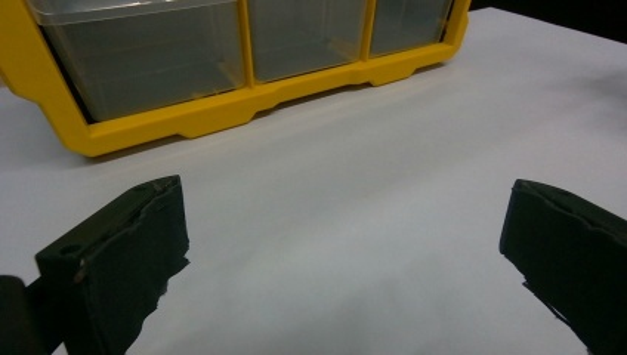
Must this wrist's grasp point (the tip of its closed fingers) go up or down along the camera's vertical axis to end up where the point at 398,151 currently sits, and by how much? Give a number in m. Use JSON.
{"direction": "up", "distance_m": 0.028}

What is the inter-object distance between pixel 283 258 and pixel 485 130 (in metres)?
0.21

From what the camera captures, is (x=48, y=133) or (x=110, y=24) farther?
(x=48, y=133)

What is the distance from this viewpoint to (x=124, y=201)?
76mm

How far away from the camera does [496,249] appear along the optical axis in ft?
0.60

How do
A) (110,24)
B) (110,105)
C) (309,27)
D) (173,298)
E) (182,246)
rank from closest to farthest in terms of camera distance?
1. (182,246)
2. (173,298)
3. (110,24)
4. (110,105)
5. (309,27)

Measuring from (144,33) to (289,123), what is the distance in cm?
12.1

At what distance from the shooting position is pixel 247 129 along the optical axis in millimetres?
264

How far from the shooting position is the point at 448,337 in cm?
14.4

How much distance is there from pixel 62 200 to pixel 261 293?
14.3cm

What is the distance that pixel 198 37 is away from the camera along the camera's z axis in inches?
8.81

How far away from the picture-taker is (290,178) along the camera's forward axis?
0.22m

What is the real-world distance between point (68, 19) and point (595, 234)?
0.24 m

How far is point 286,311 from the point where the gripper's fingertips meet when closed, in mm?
71

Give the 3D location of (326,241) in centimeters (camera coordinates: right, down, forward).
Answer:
(0.7, 3.6, 18.2)

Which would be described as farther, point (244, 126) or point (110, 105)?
point (244, 126)

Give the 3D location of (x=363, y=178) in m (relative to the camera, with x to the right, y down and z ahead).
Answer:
(0.034, 0.000, 0.224)

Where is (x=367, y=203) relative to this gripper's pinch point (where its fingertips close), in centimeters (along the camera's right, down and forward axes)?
(2.5, 0.9, 9.2)

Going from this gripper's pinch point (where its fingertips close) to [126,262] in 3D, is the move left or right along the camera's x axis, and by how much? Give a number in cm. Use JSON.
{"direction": "left", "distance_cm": 4.8}

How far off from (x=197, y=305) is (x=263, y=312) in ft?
0.10

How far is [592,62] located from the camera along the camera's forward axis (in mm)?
400

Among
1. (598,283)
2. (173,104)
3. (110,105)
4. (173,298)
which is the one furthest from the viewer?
(173,104)

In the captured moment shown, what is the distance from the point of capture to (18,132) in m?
0.25

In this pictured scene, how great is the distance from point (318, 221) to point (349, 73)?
171 mm

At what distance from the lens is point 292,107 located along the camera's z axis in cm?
29.3

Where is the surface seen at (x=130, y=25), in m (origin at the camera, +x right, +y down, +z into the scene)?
(-0.114, -0.095, 0.198)

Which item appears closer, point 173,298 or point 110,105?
point 173,298
